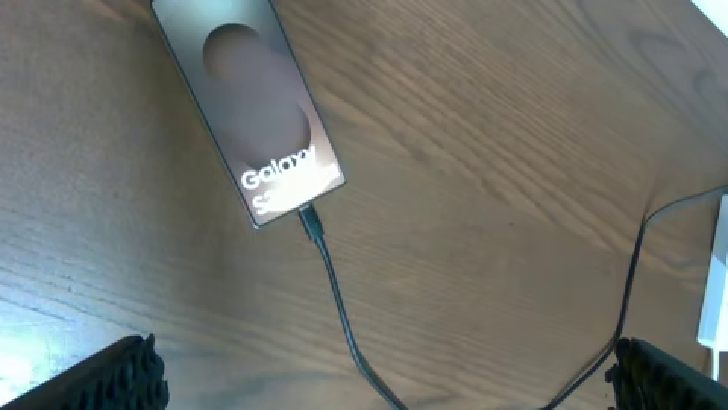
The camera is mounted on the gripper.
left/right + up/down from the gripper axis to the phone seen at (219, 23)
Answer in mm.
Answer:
119 mm left and 29 mm up
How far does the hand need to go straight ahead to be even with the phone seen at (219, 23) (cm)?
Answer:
27.1 cm
